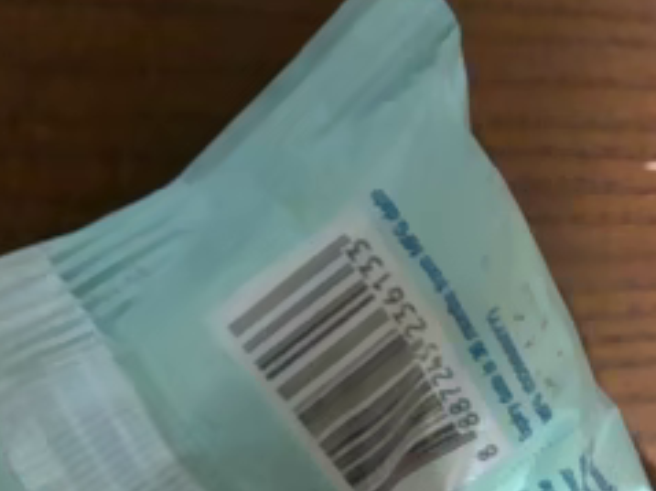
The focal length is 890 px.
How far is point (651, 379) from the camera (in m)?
0.116
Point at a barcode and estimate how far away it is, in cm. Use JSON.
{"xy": [333, 333], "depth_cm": 9.5}
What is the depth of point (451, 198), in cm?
9.6
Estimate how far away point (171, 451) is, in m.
0.094
